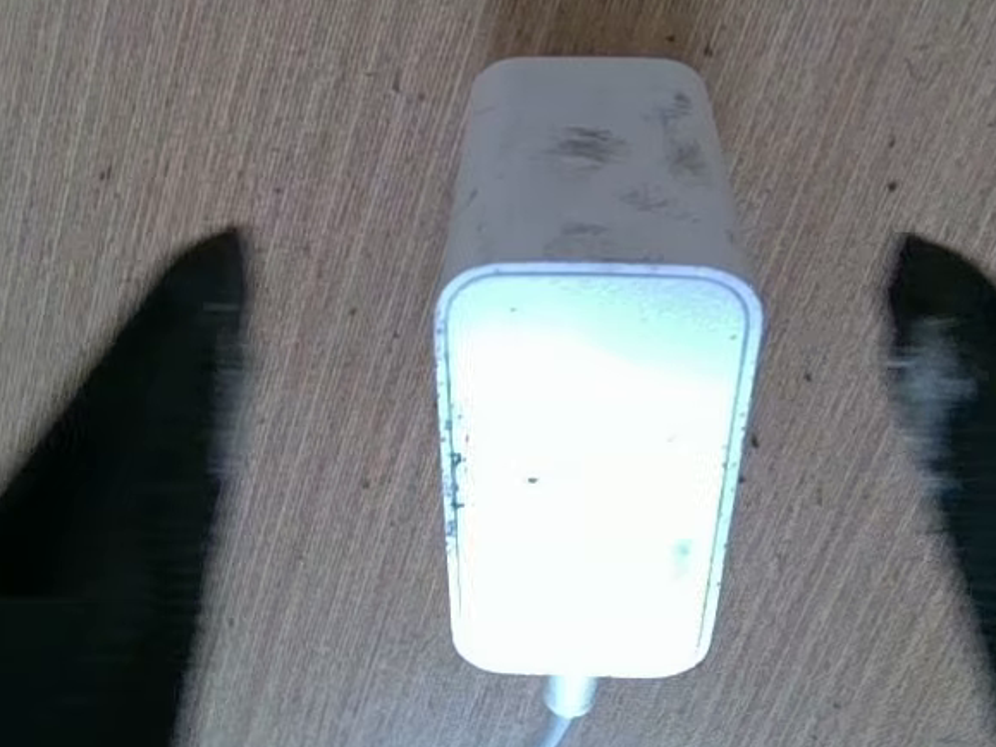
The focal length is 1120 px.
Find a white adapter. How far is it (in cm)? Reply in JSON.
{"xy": [601, 321], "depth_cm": 9.7}
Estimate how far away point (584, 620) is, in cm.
11.6
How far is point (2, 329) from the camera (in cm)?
15.7
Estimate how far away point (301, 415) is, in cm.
15.9
